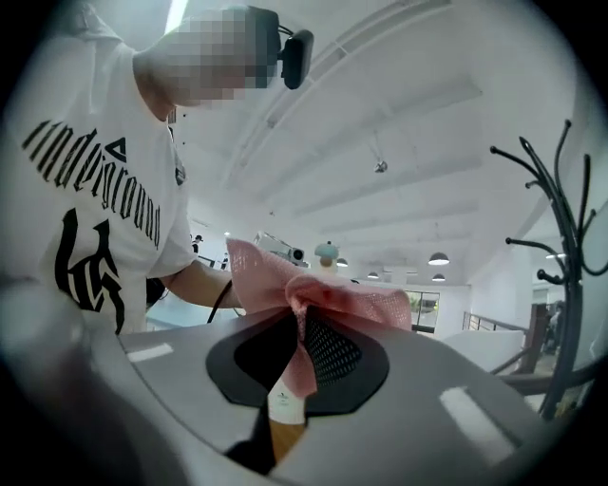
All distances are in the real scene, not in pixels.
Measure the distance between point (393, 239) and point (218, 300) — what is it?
17.009ft

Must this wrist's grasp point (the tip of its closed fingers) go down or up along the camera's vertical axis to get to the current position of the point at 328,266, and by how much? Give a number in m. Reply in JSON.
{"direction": "up", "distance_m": 0.023}

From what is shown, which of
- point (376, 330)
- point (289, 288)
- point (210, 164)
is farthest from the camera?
point (210, 164)

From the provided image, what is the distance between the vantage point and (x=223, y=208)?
4558 mm

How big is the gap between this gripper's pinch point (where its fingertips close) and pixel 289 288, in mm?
17

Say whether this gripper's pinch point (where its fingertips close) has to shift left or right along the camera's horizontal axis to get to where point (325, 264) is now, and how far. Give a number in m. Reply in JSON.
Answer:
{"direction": "right", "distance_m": 0.029}

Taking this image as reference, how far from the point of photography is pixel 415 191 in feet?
8.560

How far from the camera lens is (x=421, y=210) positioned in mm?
2990

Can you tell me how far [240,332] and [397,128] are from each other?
274.9 centimetres

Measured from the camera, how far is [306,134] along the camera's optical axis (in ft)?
7.178

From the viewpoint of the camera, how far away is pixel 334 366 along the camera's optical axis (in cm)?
6.7

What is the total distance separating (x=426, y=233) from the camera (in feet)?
11.604

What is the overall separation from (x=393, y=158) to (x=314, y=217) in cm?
303.0

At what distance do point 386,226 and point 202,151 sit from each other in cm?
527.8

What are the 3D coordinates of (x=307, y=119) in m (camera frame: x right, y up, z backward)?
(0.046, 1.886, -1.912)

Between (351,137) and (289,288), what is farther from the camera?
(351,137)

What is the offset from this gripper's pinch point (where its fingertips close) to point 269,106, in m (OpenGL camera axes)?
(-0.522, 2.018, -1.579)

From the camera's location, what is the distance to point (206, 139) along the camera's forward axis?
2333 mm

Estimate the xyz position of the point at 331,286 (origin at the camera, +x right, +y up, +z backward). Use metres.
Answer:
(0.019, -0.036, -0.101)

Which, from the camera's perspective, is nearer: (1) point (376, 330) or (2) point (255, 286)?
(1) point (376, 330)

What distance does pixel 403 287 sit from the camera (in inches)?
211.48

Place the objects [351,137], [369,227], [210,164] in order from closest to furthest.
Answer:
[351,137] → [210,164] → [369,227]

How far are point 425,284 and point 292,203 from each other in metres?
6.277

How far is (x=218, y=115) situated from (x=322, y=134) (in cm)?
189.5

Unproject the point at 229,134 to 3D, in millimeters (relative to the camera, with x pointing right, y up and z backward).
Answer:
(-1447, 1984, -2230)

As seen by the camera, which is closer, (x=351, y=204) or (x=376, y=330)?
(x=376, y=330)

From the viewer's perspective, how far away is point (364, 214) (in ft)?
12.809
